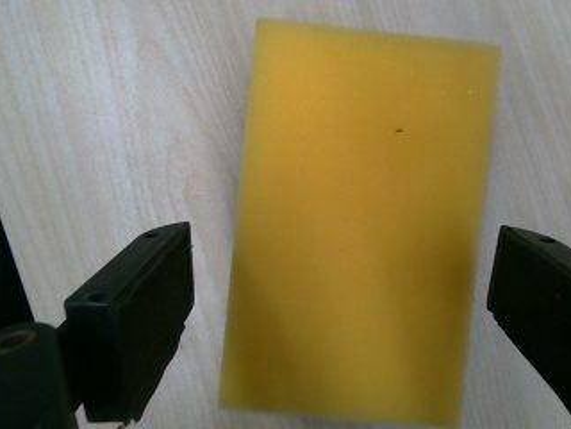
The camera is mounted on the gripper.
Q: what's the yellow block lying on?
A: it's lying on a light surface with a wood grain look.
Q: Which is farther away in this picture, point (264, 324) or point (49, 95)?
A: point (49, 95)
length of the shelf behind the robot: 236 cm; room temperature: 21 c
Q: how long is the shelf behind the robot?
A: the shelf behind the robot is 236 cm long.
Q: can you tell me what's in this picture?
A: a yellow rectangular sponge sits on a pale wood-grain surface, with black gripper fingers on either side of it.
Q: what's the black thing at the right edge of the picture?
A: it looks like one of the gripper's fingers.
